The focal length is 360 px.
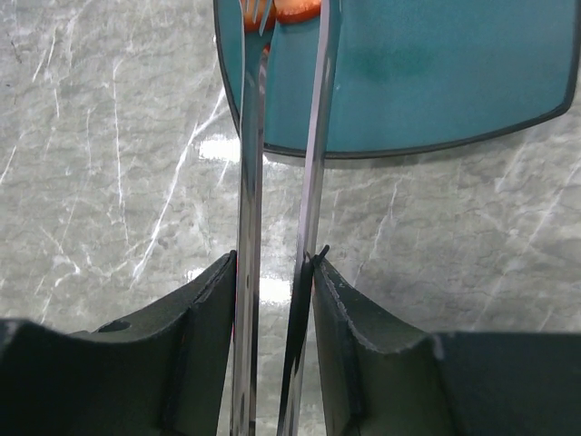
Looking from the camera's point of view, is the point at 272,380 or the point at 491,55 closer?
the point at 491,55

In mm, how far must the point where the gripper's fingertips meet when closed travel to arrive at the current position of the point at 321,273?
34

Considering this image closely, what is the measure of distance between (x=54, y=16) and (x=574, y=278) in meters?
0.37

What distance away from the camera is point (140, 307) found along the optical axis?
0.791 ft

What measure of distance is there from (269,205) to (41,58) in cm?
19.9

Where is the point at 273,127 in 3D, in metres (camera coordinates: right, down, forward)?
(-0.009, -0.052, 0.198)

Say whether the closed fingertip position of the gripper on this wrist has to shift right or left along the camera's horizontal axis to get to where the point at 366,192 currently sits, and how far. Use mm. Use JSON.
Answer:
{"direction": "right", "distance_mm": 51}

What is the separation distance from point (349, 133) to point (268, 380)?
0.16 meters

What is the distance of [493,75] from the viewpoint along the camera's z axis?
0.18 metres

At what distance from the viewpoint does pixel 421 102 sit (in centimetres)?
18.9

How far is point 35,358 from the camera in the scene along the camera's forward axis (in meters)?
0.04

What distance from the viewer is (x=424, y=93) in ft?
0.62

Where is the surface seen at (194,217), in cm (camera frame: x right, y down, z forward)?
(-6.2, -0.2, 23.1)

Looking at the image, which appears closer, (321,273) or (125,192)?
(321,273)

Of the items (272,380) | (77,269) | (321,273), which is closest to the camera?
(321,273)

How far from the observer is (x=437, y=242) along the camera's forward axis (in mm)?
203

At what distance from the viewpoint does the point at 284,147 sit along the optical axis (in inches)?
7.74

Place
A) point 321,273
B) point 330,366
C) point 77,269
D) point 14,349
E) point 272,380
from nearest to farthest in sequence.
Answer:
point 14,349
point 330,366
point 321,273
point 272,380
point 77,269

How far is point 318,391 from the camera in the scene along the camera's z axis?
219 mm

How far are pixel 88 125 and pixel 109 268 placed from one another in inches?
3.95

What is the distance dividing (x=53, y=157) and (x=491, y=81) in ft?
0.93

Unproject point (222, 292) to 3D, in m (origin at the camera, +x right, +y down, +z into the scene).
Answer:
(-0.021, 0.023, 0.114)

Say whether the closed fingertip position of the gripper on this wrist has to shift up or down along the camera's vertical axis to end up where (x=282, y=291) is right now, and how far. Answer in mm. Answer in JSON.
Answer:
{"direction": "down", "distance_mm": 26}

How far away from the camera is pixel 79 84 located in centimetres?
24.6

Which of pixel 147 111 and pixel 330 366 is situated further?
pixel 147 111

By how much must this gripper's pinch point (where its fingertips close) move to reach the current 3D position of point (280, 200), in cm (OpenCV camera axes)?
(0.1, -3.0, 7.1)

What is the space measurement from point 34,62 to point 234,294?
0.24 meters
